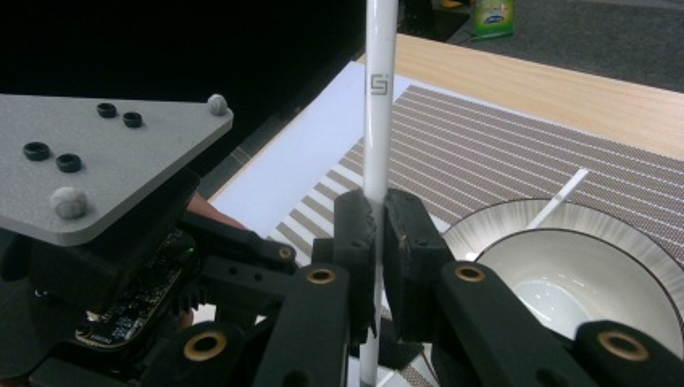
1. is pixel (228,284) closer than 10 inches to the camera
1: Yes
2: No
1
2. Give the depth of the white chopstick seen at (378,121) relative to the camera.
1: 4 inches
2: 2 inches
1
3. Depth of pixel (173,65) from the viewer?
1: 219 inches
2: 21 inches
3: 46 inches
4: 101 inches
3
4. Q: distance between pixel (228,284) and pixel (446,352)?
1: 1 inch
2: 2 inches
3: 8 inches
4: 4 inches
4
